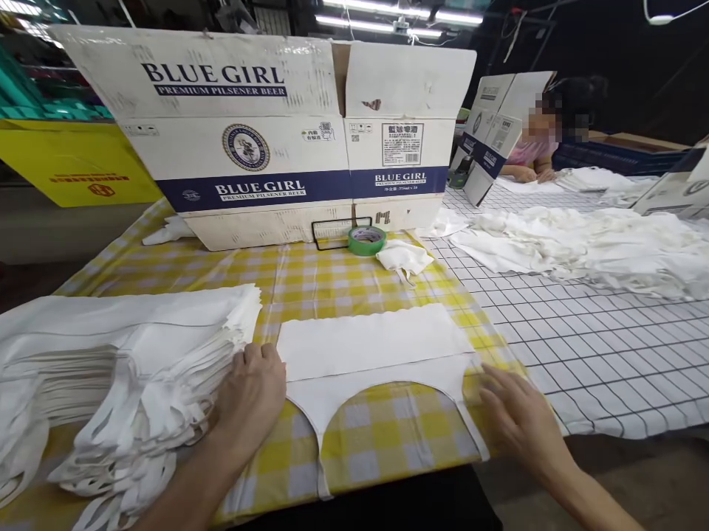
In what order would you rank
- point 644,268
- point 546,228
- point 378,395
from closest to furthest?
1. point 378,395
2. point 644,268
3. point 546,228

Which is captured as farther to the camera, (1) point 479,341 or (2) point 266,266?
(2) point 266,266

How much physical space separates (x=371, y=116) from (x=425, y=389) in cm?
63.3

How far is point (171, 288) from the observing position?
509 millimetres

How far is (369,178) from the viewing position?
0.52 meters

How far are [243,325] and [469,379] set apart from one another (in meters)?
0.36

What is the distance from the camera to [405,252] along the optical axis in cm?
54.4

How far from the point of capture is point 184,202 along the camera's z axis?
0.50 m

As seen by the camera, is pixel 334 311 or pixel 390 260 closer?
pixel 334 311

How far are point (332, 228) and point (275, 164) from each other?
0.22 metres

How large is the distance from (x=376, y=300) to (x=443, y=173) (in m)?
0.43

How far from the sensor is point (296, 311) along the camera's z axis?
457 millimetres

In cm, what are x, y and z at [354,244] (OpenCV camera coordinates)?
(0.2, -7.2, 58.8)

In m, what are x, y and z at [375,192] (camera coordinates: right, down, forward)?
(0.050, -0.232, 0.547)

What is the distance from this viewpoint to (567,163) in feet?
5.51

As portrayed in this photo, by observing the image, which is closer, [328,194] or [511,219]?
[328,194]

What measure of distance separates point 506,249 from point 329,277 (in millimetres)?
464

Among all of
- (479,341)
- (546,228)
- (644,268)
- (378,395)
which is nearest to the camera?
(378,395)

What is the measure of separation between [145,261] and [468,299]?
738 mm

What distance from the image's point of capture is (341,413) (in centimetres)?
32.1

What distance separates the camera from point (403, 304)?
1.528 feet

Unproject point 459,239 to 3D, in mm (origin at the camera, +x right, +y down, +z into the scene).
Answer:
(301, -101, 642)

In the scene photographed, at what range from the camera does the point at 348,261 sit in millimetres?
575
